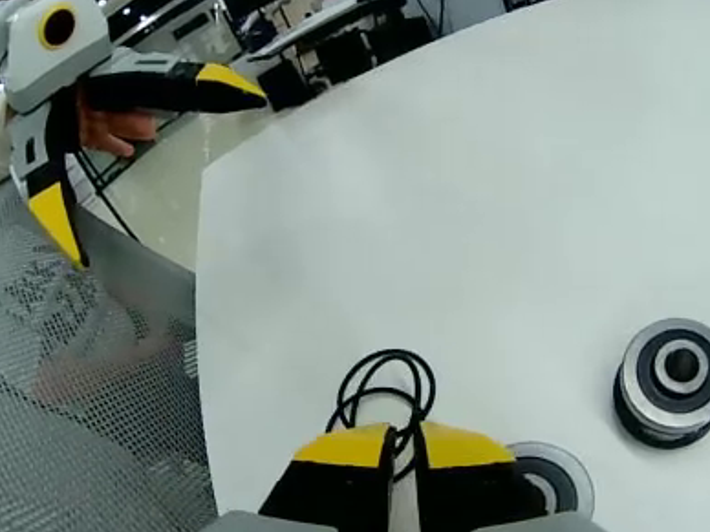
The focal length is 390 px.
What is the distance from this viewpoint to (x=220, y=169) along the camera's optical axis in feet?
1.638

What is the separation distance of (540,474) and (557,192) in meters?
0.157

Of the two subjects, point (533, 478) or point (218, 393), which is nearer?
point (533, 478)

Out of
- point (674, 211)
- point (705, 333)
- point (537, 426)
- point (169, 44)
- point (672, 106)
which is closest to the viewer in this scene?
point (705, 333)

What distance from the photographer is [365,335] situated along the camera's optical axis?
0.184 meters

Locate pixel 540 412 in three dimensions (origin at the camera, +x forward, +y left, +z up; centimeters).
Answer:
(12.0, -6.5, -5.4)

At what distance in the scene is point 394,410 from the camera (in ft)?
0.487

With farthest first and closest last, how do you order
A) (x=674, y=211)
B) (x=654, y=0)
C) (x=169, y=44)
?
1. (x=169, y=44)
2. (x=654, y=0)
3. (x=674, y=211)

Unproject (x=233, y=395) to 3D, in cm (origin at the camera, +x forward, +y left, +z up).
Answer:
(19.3, 6.6, -7.0)

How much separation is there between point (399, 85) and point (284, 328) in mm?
356

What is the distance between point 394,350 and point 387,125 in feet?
0.841

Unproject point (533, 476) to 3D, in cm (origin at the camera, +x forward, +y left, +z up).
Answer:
(9.0, -4.9, -6.1)

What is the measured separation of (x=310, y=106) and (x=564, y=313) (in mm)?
489

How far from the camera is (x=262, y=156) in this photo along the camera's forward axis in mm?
454

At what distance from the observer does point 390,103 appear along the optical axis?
1.319ft

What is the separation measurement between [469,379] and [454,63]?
0.418 metres

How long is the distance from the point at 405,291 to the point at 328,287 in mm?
49

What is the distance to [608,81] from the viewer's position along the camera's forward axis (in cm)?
25.4

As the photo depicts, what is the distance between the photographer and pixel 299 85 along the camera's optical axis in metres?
3.615

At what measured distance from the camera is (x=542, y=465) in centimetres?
9.2

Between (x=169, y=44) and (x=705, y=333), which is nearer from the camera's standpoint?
(x=705, y=333)

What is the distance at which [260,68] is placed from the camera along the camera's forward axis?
3.557 m

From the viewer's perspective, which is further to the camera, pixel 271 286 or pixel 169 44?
pixel 169 44
